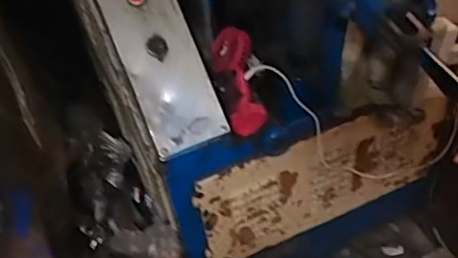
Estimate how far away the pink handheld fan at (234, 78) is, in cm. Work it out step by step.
Edges: (225, 27), (250, 136)
True span ≈ 19.9 cm
Span in the image = sqrt((250 - 225)^2 + (136 - 27)^2) = 112 px
Focal length ≈ 540 px
Depth = focal length * true span / span in the image = 540 * 19.9 / 112 = 95.9 cm
